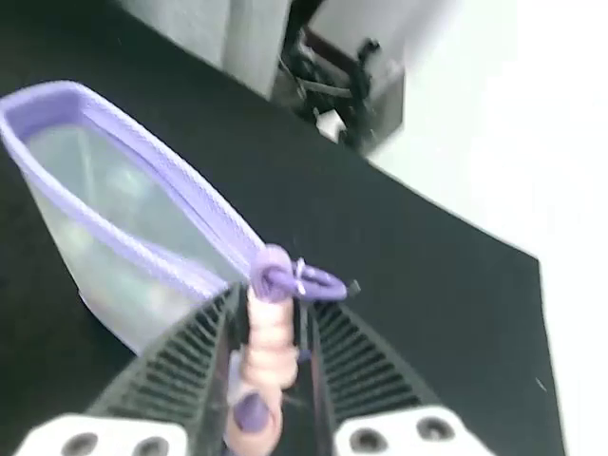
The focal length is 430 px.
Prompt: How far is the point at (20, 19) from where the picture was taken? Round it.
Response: around 36 cm

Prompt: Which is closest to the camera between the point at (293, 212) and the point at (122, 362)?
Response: the point at (122, 362)

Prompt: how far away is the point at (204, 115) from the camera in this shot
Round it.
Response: around 41 cm

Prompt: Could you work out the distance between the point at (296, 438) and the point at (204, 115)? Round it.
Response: around 29 cm

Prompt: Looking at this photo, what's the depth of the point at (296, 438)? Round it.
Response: around 31 cm

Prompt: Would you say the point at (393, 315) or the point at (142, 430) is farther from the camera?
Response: the point at (393, 315)

